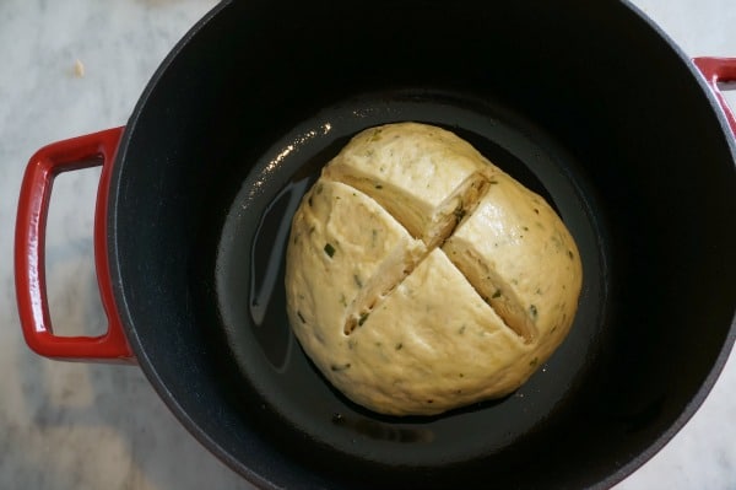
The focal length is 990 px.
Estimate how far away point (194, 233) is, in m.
0.553
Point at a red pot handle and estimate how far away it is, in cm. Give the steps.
Position in the image: (37, 251)
Edge pixels: (61, 143), (66, 359)
Apparent size = √((66 - 61)² + (359 - 143)²) = 216 px
True size ≈ 10.3 cm
Depth = focal length × true size / apparent size = 990 × 10.3 / 216 = 47.2 cm
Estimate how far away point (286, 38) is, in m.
0.531
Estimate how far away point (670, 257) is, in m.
0.532
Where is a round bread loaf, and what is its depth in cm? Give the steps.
Position in the image: (426, 273)
Edge pixels: (306, 197), (551, 354)
Apparent size = √((551 - 306)² + (354 - 197)²) = 291 px
True size ≈ 14.7 cm
Depth = focal length × true size / apparent size = 990 × 14.7 / 291 = 50.0 cm
